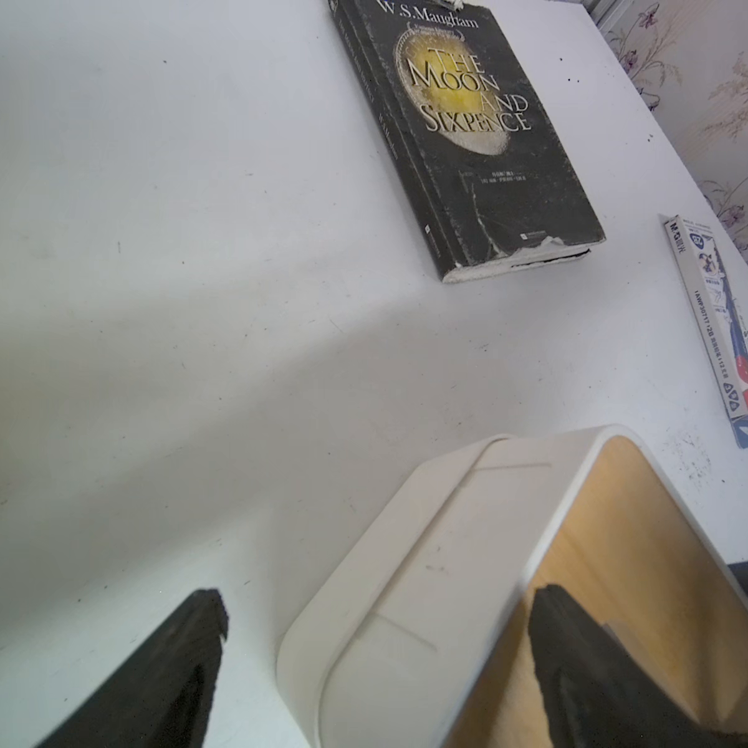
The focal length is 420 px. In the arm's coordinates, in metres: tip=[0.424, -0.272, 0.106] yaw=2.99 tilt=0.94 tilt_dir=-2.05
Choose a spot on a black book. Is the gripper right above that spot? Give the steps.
Black book: at (471, 136)
Spot straight below the gripper: (290, 584)
Gap right in the picture ≈ 0.102 m
Gap up in the picture ≈ 0.265 m
Picture right, in the arm's axes = (cos(yaw), sin(yaw)) = (cos(2.99), sin(2.99)) = (-0.989, 0.151)
Picture up, in the arm's axes = (-sin(yaw), cos(yaw)) = (-0.151, -0.989)
Move = gap right * picture right + gap up * picture up = 0.102 * (-0.989, 0.151) + 0.265 * (-0.151, -0.989) = (-0.141, -0.247) m
Target = tip + move = (0.424, -0.272) + (-0.141, -0.247) = (0.283, -0.519) m
Distance to move = sqrt((-0.141)^2 + (-0.247)^2) = 0.284 m
Lined up (within 0.02 m)? 0.284 >= 0.02, so no
